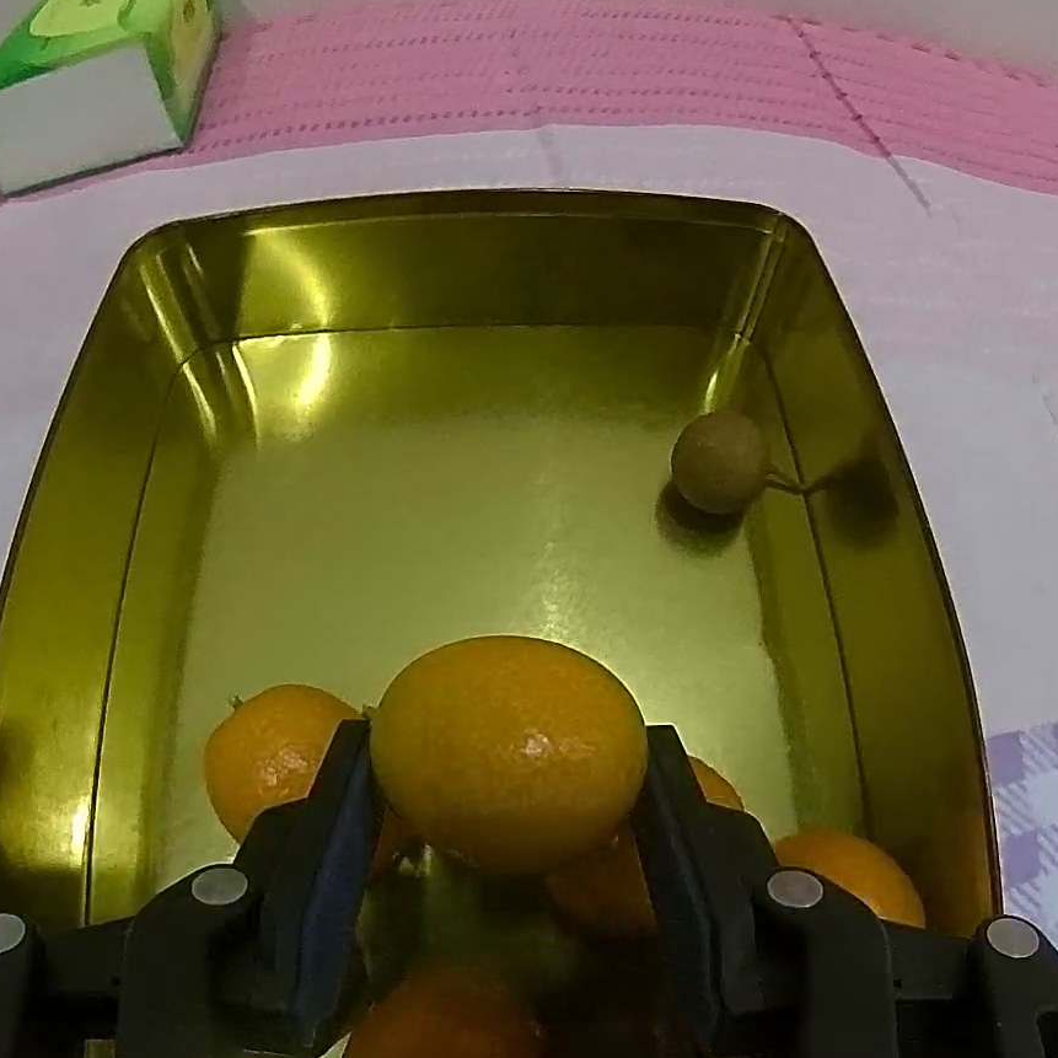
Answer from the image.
[request] Panning a tight window horizontally from the orange fruit at (510, 748) toward the small brown round fruit at (721, 461): is that a pan to the right or left?
[reply] right
[request] Along the camera's left-right direction, which way would the orange fruit at (510, 748) have to move to get farther from the small brown round fruit at (721, 461): left or right?
[reply] left
[request] Would a gripper entering from the right border of the photo reach the gold tray at (347, 439) sooner than one entering from the left border?
[reply] no
